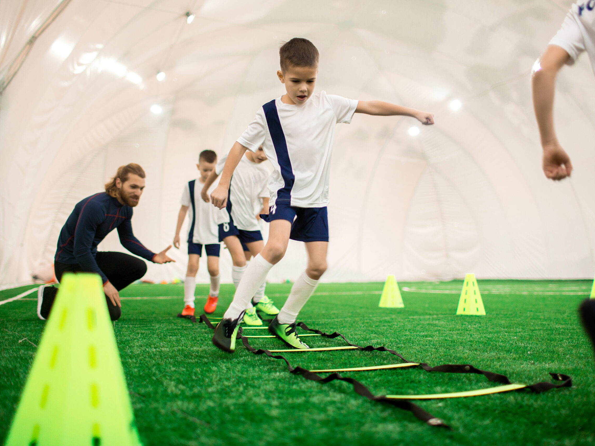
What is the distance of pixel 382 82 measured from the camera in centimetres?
1357

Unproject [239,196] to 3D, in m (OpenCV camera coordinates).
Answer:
(-0.64, -0.30, 4.60)

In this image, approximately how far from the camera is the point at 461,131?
13943 millimetres

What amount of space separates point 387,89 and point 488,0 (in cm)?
475

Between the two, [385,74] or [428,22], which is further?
[385,74]

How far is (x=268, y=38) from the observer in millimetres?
11301

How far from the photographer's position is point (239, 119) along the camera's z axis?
13.8 meters

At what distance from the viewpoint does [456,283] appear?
14.4 meters

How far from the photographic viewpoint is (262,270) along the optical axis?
246 centimetres

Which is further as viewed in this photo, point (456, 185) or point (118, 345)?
point (456, 185)

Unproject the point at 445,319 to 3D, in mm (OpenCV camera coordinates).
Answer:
(1504, 978, 4114)

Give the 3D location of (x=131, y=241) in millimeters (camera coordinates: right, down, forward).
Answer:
(-1552, 175, 3908)

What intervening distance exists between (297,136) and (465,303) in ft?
10.2

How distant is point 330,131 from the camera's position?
2.74 meters

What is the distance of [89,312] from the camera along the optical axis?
1.00m

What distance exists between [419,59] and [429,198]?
20.3ft

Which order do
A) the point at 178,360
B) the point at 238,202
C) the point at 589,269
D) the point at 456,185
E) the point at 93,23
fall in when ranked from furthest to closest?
the point at 456,185
the point at 589,269
the point at 93,23
the point at 238,202
the point at 178,360

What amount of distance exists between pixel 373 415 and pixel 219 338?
111cm

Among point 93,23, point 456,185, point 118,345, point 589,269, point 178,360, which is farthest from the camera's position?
point 456,185

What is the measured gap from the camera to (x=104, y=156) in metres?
13.0

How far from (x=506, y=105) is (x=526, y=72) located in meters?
1.55

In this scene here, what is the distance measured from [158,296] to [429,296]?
5.00 meters

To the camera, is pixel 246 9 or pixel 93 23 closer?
pixel 93 23
